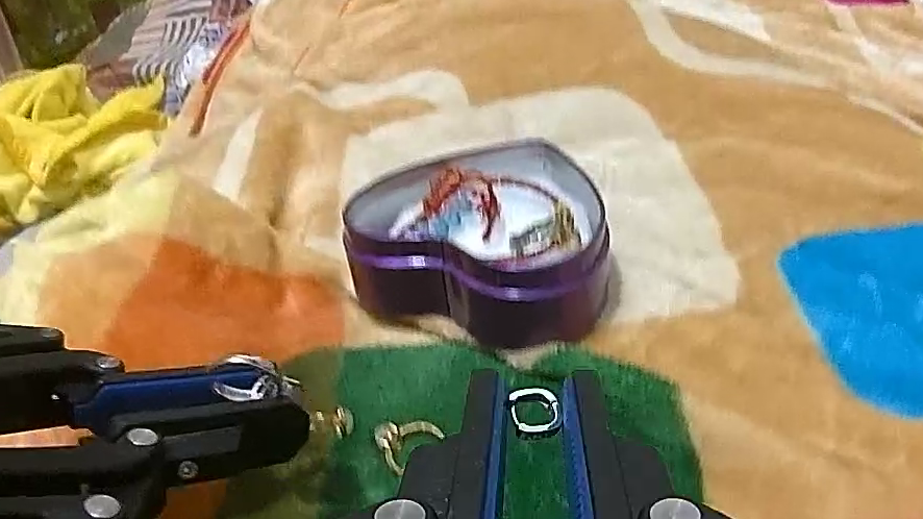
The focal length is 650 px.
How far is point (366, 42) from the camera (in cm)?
42.1
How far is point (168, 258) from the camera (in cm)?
24.4
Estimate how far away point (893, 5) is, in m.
0.556
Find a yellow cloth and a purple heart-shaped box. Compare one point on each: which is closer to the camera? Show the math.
Yellow cloth: pixel (42, 143), depth ≈ 53.8 cm
Purple heart-shaped box: pixel (551, 298), depth ≈ 20.4 cm
Comparison: 20.4 < 53.8
Closer: purple heart-shaped box
